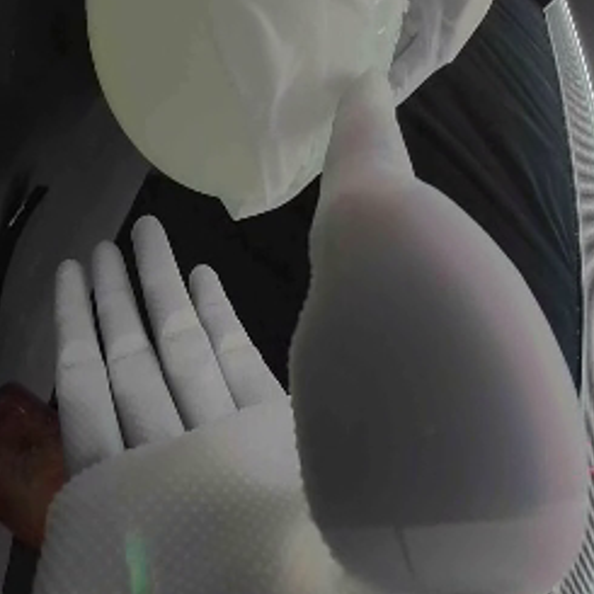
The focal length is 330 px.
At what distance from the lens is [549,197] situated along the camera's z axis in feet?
3.885

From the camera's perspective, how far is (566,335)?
1089 mm

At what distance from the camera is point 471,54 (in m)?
1.133

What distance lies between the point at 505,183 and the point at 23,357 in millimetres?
1384

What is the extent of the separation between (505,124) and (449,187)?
543 millimetres

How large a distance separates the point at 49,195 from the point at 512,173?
4.660 ft

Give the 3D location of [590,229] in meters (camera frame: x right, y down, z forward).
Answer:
(1.466, -0.231, 1.211)

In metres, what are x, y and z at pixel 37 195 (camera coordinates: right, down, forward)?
(-0.150, -0.042, 0.149)

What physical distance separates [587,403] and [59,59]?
1711 millimetres

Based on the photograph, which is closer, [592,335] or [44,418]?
[44,418]

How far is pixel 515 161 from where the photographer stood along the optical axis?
1.113 metres

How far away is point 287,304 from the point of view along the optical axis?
0.722 m

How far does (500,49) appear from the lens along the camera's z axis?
1255 millimetres

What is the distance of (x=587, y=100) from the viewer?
131.7 centimetres

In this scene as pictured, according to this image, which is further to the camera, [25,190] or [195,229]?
[195,229]

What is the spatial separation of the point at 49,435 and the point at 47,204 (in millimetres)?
127

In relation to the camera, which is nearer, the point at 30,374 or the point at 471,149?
the point at 30,374

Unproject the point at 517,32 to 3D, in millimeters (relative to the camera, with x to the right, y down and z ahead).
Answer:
(1321, -1233, 1396)

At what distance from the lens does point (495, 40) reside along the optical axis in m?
1.260

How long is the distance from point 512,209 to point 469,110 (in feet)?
1.150

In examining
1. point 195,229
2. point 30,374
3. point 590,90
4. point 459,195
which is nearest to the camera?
point 30,374

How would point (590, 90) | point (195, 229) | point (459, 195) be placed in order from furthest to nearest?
point (590, 90), point (459, 195), point (195, 229)

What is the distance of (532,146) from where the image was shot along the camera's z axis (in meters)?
1.197
